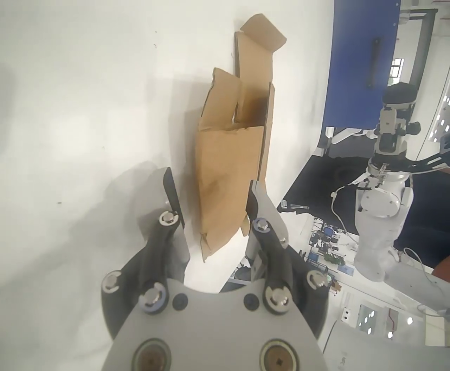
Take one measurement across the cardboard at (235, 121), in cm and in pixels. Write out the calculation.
Physical span ≈ 21.6 cm
Endpoints: (217, 250), (251, 17)
Span in the image = √((251 - 217)² + (250 - 17)²) = 235 px
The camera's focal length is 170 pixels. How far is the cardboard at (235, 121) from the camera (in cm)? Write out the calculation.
Distance from the camera = focal length × physical span / span in the image = 170 × 21.6 / 235 = 15.6 cm
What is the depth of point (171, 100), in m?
0.113
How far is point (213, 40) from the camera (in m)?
0.126
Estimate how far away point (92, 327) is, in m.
0.106
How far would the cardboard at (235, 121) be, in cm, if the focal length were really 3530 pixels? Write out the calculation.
Distance from the camera = focal length × physical span / span in the image = 3530 × 21.6 / 235 = 324.5 cm
